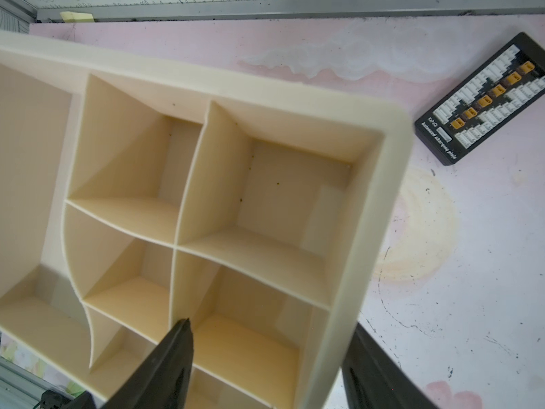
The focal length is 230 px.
what in-plane offset gets the end effector aligned with the cream organizer at (201,215) in the wrist cam view left 26 mm and up 41 mm
Work out how far the gripper fingertips are from the black connector board at (516,75). 381 mm
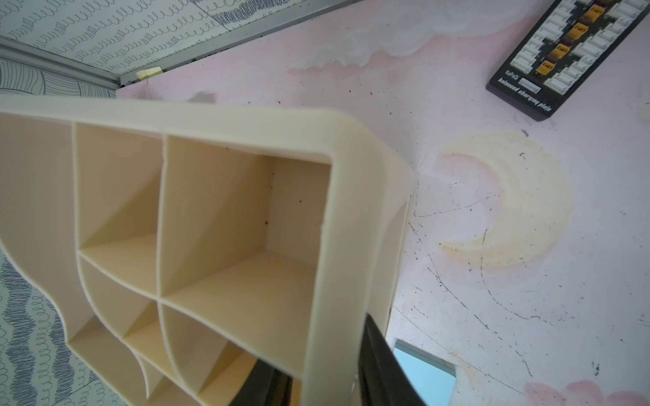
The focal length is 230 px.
what in-plane offset gets the end effector aligned with the black connector board at (581,28) in the wrist cam view right 244 mm and up 126 mm
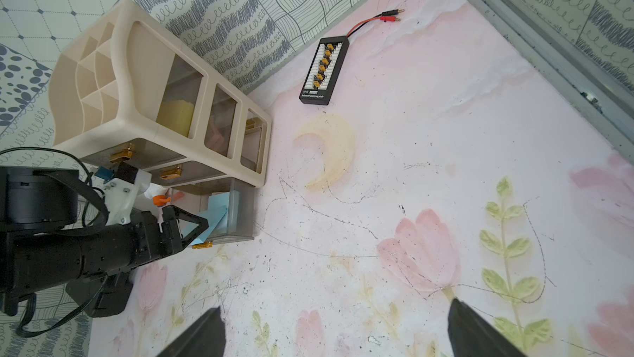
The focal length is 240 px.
what in-plane offset gets the end effector aligned with the cream organizer at (144,105) in the wrist cam view left 247 mm and up 36 mm
